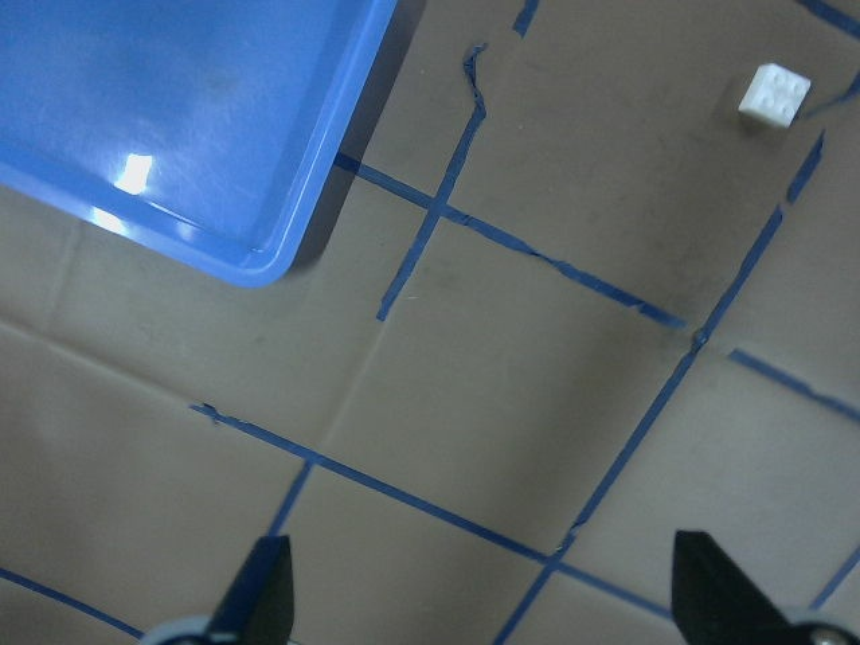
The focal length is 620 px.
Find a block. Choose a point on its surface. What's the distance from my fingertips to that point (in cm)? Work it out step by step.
Where the fingertips would meet: at (480, 551), depth ≈ 16.0 cm
Block: at (777, 90), depth ≈ 43.0 cm
Forward = object depth - fingertip depth = 43.0 - 16.0 = 27.0 cm
Right of the fingertips ≈ 22.5 cm
Down from the fingertips ≈ -21.8 cm
Straight-line distance = √(forward² + right² + down²) = √(27.0² + 22.5² + (-21.8)²) = 41.4 cm
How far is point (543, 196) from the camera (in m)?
0.474
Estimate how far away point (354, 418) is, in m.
0.529
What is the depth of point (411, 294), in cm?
49.8
